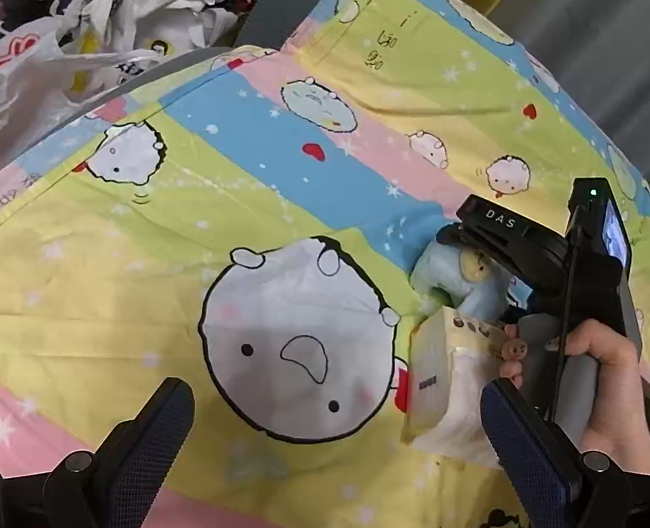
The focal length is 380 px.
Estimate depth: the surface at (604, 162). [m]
0.513 metres.
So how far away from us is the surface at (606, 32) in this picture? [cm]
63.4 centimetres.
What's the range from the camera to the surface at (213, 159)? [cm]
29.6 centimetres.
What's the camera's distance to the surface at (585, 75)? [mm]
734 millimetres.
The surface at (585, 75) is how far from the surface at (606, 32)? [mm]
140 millimetres.
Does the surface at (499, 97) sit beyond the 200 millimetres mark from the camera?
Yes.
